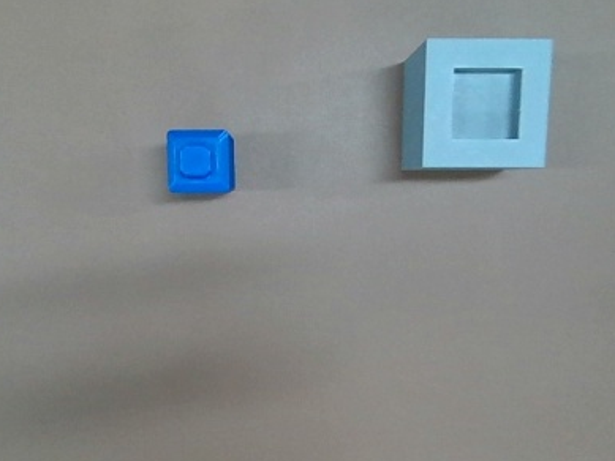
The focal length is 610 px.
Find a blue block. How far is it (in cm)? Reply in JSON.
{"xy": [476, 92], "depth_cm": 44.0}
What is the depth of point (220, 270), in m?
0.530
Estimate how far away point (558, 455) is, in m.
0.565
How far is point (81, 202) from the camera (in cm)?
51.7
